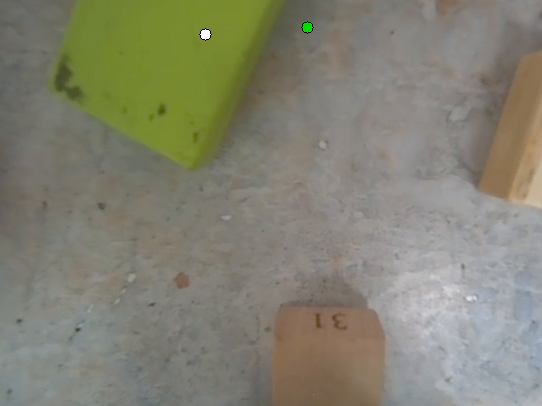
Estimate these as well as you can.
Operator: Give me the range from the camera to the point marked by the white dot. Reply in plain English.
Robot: I'd say 0.070 m.
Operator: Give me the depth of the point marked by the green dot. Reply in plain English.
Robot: Somewhere near 0.083 m.
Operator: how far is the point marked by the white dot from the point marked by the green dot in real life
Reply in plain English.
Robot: About 0.025 m apart.
